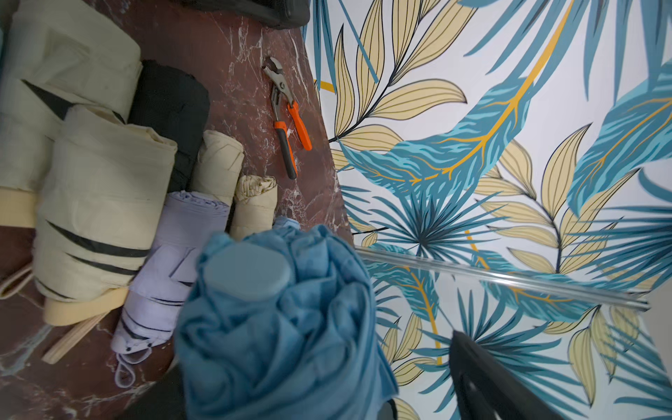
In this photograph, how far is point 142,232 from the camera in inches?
7.52

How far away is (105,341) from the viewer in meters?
0.235

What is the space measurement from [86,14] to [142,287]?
20.5cm

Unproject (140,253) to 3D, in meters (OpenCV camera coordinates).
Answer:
(-0.165, 0.035, 0.198)

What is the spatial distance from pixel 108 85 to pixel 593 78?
28.01 inches

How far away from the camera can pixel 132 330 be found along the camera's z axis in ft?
0.735

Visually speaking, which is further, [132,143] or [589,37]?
[589,37]

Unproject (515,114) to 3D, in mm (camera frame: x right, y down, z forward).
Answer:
(391, -193, 510)

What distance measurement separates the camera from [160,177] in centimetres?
18.3

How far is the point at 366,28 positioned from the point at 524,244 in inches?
30.11

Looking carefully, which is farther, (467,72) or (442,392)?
(442,392)

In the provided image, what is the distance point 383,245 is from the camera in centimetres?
101.3

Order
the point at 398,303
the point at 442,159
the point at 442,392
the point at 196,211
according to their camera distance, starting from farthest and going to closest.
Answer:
the point at 398,303 → the point at 442,392 → the point at 442,159 → the point at 196,211

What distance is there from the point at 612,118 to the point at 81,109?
2.572ft

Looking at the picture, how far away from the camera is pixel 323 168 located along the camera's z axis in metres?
0.657

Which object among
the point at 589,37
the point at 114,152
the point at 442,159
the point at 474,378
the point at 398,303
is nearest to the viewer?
the point at 474,378

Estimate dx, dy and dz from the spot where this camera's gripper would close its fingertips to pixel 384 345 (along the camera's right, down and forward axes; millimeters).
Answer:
(173, 398, 729)

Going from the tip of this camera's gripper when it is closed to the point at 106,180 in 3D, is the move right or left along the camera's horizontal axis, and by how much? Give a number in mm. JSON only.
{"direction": "left", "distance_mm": 155}

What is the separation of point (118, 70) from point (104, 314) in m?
0.210

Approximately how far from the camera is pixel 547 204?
0.640 metres

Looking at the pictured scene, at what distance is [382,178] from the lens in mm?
751

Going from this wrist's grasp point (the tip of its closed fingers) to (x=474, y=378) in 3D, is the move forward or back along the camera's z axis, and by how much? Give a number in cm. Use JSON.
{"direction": "back", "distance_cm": 1.9}

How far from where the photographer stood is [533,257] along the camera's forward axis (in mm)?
789

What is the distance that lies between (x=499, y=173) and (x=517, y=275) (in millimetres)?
467

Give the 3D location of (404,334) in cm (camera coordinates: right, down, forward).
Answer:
(24.6, 41.5, 83.5)

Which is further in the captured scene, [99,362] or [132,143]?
[99,362]

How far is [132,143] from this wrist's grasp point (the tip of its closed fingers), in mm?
178
